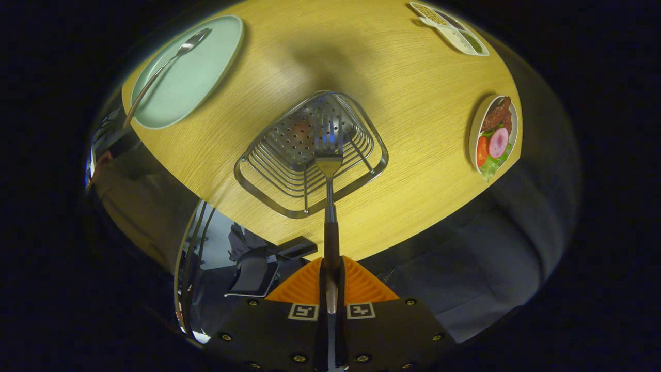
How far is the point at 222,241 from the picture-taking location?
1190 millimetres

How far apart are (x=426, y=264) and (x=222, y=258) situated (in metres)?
1.806

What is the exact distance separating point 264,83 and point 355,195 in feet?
0.750

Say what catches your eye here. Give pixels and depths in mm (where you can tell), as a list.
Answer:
- wire cutlery holder (310, 155)
- dark chair (258, 268): 649 mm
- pale green plate (193, 77)
- divided dish (449, 26)
- spoon (170, 59)
- wooden table (413, 155): 236 mm

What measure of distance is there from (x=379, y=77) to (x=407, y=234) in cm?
39.9

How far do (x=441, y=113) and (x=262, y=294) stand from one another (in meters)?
0.793

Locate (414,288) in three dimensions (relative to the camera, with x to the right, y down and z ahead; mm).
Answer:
(309, 426, 507)

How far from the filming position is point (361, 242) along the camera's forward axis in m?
0.390

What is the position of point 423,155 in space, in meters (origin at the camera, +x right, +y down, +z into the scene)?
(0.141, -0.069, 0.238)

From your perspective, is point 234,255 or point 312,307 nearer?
point 312,307

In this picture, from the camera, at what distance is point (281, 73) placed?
0.134 meters

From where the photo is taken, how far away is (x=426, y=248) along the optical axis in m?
0.566

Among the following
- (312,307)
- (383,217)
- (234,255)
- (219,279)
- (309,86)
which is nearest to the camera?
(312,307)

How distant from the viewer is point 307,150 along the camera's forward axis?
0.657ft

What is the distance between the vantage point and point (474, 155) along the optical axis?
0.214 meters

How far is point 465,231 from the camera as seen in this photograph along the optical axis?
0.483 m

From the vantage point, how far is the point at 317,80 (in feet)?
0.484

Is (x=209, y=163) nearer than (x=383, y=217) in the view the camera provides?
Yes
